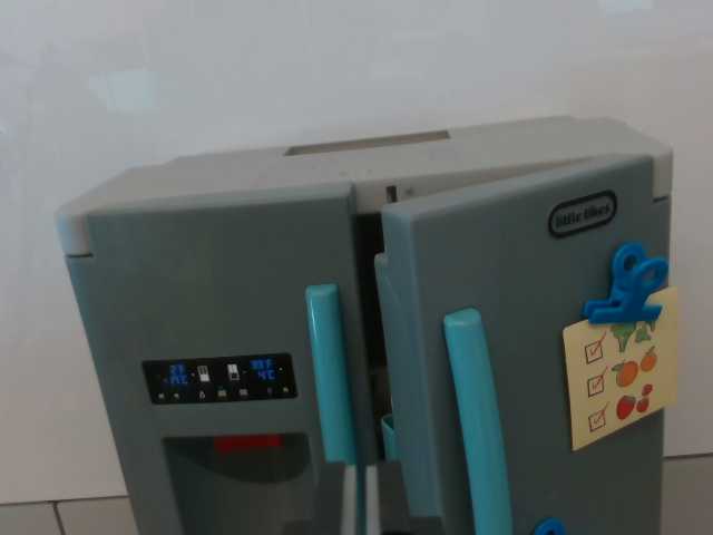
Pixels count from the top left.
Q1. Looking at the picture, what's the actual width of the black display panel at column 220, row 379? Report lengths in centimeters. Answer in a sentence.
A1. The span of the black display panel at column 220, row 379 from edge to edge is 2.9 centimeters.

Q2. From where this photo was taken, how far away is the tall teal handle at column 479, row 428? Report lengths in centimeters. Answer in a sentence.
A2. The depth of the tall teal handle at column 479, row 428 is 33.5 centimeters.

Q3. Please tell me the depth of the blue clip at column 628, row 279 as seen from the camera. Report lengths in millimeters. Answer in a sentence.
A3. The camera sees the blue clip at column 628, row 279 at a depth of 381 millimeters.

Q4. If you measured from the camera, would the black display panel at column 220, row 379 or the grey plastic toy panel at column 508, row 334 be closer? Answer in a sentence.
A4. Checking the black display panel at column 220, row 379 against the grey plastic toy panel at column 508, row 334, the one with less depth is the grey plastic toy panel.

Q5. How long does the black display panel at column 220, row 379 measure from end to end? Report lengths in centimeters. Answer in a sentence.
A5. From one end to the other, the black display panel at column 220, row 379 is roughly 9.3 centimeters.

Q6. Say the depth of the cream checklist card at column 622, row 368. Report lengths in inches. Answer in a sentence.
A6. The estimated depth of the cream checklist card at column 622, row 368 from the camera is 15.6 inches.

